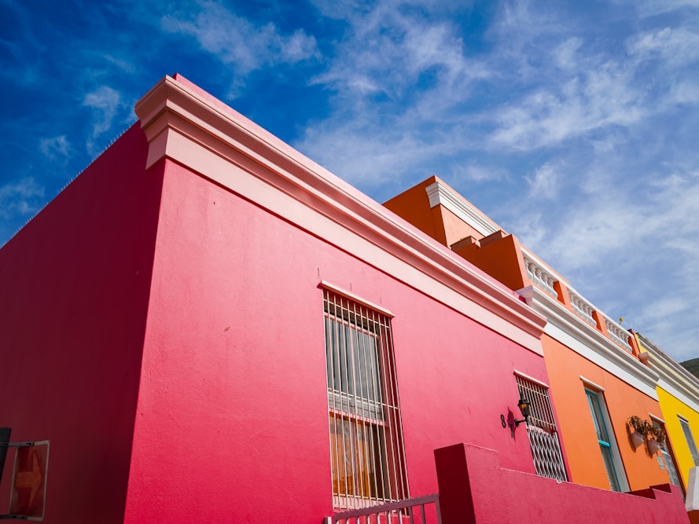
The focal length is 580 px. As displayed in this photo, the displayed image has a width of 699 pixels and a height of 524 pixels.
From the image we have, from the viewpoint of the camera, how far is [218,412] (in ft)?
11.9

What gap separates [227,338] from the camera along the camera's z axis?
3.91 m

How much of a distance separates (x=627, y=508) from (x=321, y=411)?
310 cm

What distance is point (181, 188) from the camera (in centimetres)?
413

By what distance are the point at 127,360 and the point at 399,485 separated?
247 cm

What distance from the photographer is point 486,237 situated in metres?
9.40

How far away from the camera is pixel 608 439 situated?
902 cm

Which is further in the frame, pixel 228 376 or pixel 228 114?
pixel 228 114

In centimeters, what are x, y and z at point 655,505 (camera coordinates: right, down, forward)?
(313, 249, 595)

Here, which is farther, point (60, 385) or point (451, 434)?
point (451, 434)

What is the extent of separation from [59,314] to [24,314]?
2.71ft

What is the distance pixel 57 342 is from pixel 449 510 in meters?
3.16

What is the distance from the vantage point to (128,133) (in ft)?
15.9

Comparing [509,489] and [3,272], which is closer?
[509,489]

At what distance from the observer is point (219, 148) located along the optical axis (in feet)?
14.8

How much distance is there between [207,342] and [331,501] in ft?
4.69

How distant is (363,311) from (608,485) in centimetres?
520

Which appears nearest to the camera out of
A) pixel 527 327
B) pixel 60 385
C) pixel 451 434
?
pixel 60 385

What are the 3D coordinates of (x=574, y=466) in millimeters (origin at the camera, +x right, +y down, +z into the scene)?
(2883, 2621, 7463)

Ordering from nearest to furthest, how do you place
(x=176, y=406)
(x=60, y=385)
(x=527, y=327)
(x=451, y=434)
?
(x=176, y=406) < (x=60, y=385) < (x=451, y=434) < (x=527, y=327)

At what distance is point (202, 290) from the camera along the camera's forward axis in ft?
12.8

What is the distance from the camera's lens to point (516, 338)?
25.4ft

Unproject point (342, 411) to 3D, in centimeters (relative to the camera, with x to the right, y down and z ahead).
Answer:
(-6, 118, 463)
